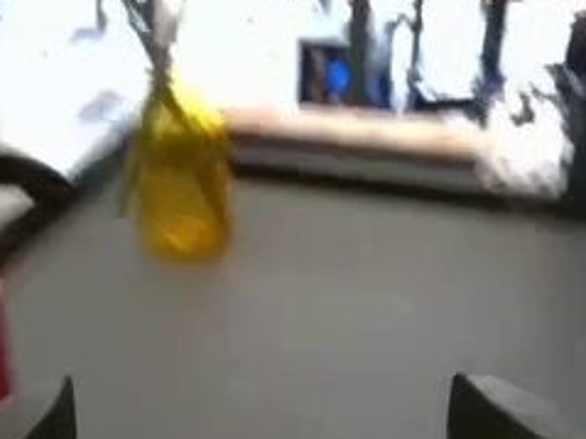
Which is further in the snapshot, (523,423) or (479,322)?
(479,322)

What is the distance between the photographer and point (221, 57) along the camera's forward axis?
3.67 metres

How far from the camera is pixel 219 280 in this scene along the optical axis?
1.611 feet

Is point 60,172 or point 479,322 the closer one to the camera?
point 479,322

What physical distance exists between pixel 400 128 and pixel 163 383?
0.39 meters

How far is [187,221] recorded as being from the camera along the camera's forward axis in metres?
0.52

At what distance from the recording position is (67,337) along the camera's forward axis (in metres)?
0.43

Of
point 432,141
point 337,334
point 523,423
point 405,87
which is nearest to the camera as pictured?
point 523,423

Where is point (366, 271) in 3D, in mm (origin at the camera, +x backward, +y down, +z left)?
(-510, 33, -45)

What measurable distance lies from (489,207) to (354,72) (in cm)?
145.1

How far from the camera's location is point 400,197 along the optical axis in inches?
24.10

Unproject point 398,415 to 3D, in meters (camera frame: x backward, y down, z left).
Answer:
(-0.383, 0.094, -0.049)

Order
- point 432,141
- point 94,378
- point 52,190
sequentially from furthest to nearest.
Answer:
point 432,141 > point 52,190 > point 94,378

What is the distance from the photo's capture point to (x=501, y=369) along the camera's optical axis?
42.1 centimetres

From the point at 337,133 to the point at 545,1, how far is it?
1.28m

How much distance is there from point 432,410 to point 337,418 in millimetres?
47

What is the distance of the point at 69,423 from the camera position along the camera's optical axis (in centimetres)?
9.4

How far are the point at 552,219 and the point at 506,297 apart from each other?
0.12 metres

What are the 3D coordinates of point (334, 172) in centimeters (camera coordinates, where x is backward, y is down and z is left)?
(-62.5, -3.5, -3.0)

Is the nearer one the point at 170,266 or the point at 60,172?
the point at 170,266

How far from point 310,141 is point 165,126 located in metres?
0.20

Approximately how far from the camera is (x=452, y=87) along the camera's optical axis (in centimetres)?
290.1

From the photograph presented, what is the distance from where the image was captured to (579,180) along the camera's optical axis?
22.83 inches
